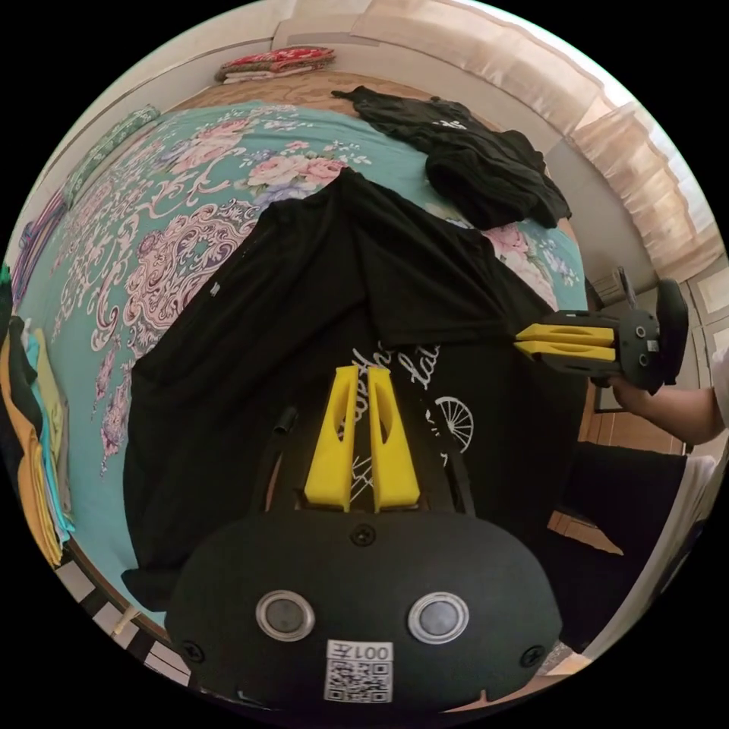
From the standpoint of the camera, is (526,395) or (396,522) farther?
(526,395)

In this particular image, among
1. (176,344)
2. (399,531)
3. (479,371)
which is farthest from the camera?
(479,371)

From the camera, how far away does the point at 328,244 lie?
0.669ft

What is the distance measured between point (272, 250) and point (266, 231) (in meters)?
0.031

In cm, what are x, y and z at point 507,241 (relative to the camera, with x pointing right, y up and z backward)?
(24.1, 22.3, -28.1)

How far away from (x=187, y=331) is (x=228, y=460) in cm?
13.2

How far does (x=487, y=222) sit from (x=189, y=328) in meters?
0.421

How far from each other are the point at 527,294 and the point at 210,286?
1.357 ft

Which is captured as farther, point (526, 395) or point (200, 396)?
point (526, 395)

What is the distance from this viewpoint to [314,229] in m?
0.202

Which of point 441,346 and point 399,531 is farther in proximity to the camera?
point 441,346

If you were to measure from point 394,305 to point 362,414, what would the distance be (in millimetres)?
112

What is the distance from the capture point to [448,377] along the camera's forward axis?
215 mm

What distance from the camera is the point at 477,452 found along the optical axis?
210 mm

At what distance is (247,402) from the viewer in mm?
175

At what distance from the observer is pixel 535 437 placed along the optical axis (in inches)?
8.82

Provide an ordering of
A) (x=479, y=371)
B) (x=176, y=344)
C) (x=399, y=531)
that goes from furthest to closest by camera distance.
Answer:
(x=479, y=371)
(x=176, y=344)
(x=399, y=531)

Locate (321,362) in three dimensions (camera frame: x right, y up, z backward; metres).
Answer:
(-0.042, 0.008, -0.191)

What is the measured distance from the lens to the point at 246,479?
0.164 m

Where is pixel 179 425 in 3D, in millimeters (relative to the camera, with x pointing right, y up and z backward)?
(-183, -53, -154)

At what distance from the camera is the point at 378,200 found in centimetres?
20.3

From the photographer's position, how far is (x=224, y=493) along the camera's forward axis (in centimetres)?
15.6

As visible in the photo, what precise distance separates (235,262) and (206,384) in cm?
12.7
